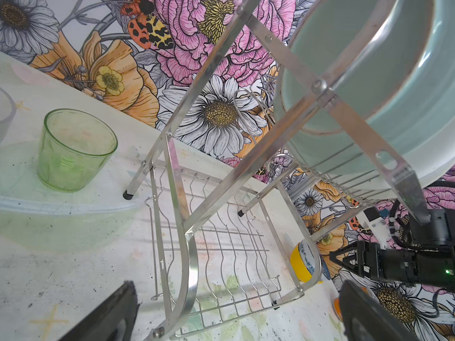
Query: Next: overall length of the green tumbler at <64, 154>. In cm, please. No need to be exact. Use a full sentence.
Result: The longest side of the green tumbler at <64, 154> is approximately 11 centimetres.
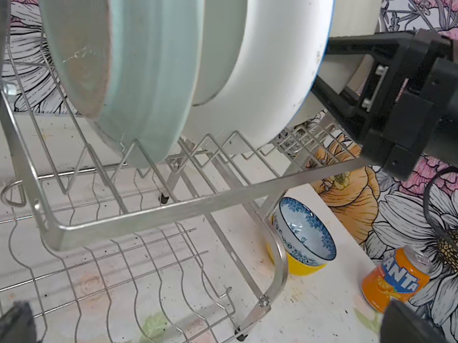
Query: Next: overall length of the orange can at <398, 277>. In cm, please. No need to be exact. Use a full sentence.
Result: The longest side of the orange can at <398, 277> is approximately 12 centimetres.
